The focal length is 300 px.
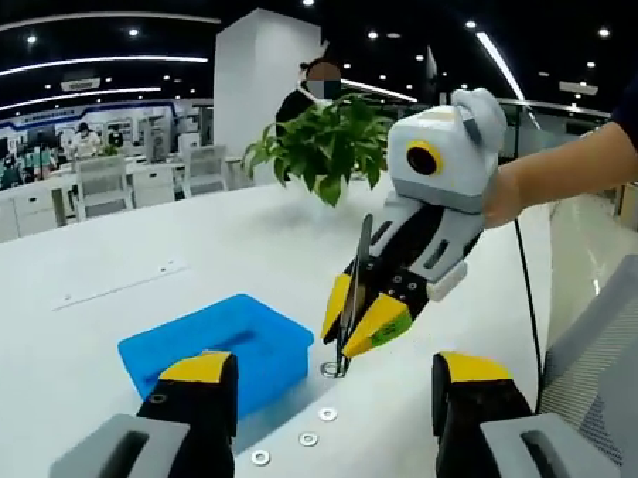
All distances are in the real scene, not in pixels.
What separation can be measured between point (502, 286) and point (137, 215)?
104.9 cm

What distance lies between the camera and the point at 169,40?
3353 millimetres

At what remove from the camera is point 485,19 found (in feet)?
8.63

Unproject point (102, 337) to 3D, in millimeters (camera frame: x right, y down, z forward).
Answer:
(-290, 135, 307)

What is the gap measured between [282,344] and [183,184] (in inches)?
110.25

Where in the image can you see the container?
(275,355)

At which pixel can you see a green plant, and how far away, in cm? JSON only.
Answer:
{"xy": [320, 152], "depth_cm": 69.3}

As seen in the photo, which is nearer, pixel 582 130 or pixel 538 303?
pixel 538 303

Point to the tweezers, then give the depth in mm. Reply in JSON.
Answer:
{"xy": [358, 284], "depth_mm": 198}

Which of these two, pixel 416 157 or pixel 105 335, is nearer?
pixel 416 157

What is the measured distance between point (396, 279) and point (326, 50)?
4332 millimetres

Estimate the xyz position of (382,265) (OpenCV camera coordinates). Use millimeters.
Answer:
(45, 19, 210)

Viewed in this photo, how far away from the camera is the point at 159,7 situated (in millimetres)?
2388

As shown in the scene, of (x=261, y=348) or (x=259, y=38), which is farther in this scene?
(x=259, y=38)

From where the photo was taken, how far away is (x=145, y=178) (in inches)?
91.47

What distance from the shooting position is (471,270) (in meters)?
0.51

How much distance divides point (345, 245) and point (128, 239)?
552 millimetres

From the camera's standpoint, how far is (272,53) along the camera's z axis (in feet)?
9.78

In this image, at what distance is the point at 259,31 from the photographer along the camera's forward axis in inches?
109.09

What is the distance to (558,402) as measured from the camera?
20.8 cm
